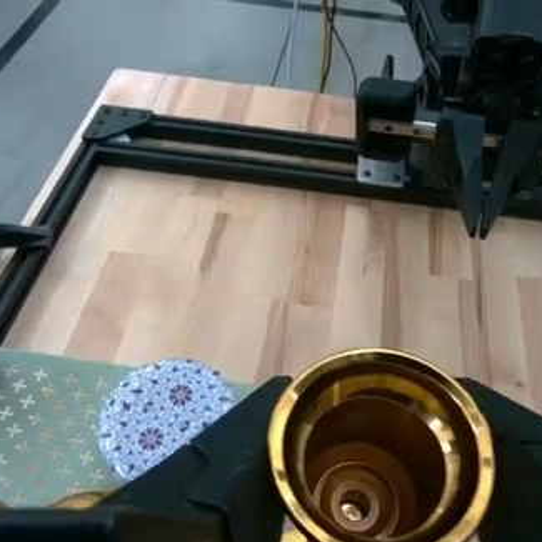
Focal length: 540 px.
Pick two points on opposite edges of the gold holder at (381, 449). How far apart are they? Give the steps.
Real size ≈ 3.3 cm
Edge pixels: (272, 474), (494, 474)
Size in the image = 494 − 272 = 222 px
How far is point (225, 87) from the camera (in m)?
0.66
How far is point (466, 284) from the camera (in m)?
0.52
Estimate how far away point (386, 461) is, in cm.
10.0
